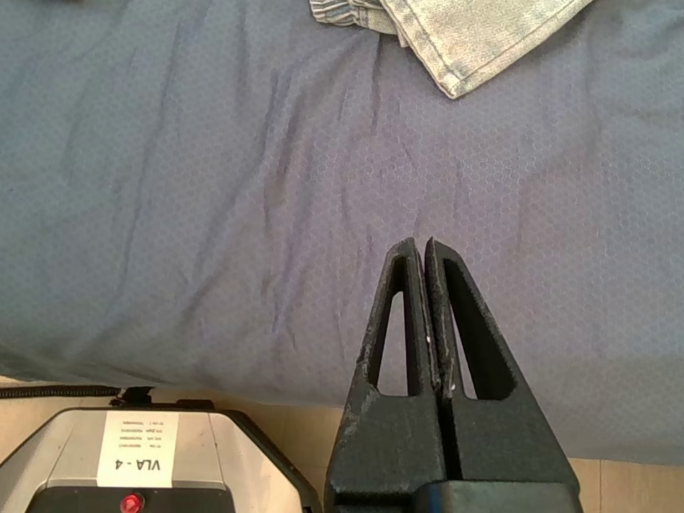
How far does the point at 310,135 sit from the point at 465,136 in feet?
0.36

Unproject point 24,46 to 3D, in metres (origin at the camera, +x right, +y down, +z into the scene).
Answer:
(-0.257, -0.171, 0.396)

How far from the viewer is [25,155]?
371 mm

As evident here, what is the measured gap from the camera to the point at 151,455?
679 mm

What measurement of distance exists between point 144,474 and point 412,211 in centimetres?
58.8

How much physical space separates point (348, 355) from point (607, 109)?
24.8 cm

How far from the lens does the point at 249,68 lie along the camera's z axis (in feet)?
1.16

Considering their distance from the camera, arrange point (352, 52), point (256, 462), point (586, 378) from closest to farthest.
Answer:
point (586, 378), point (352, 52), point (256, 462)

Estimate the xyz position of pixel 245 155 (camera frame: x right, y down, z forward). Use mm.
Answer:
(-68, -72, 335)

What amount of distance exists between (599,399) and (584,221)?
11.3 centimetres

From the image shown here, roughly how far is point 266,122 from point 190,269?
11.8 centimetres

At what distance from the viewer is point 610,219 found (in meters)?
0.29

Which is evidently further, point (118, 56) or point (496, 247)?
point (118, 56)

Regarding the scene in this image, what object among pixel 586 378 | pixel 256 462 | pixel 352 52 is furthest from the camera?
pixel 256 462

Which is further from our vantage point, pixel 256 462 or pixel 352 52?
pixel 256 462

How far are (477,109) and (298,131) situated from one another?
0.13m

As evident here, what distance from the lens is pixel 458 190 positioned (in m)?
0.31

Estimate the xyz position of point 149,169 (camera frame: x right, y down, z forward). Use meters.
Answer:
(-0.140, -0.063, 0.349)

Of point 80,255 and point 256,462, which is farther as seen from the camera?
point 256,462

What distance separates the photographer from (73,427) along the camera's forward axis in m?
0.71

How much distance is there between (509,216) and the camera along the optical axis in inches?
11.69

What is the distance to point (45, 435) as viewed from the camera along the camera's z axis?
71.2 centimetres

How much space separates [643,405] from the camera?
10.29 inches
